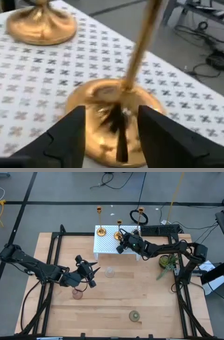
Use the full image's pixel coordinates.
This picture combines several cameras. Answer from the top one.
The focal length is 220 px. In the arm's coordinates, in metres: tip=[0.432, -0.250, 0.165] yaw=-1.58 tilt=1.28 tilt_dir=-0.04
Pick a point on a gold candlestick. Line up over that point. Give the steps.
Gold candlestick: pixel (118, 119)
Where the gripper would land: (106, 132)
Offset right in the picture ≈ 0.007 m
Offset up in the picture ≈ 0.006 m
Picture right, in the arm's axes = (cos(yaw), sin(yaw)) = (cos(-1.58), sin(-1.58)) = (-0.009, -1.000)
Picture up, in the arm's axes = (-sin(yaw), cos(yaw)) = (1.000, -0.009)
Move = offset right · picture right + offset up · picture up = 0.007 · (-0.009, -1.000) + 0.006 · (1.000, -0.009) = (0.006, -0.007) m
Goal = tip + move = (0.432, -0.250) + (0.006, -0.007) = (0.438, -0.257) m
Length of the move = √(0.006² + (-0.007)²) = 0.009 m
Lined up before moving (within 0.02 m)? 0.009 < 0.02, so yes
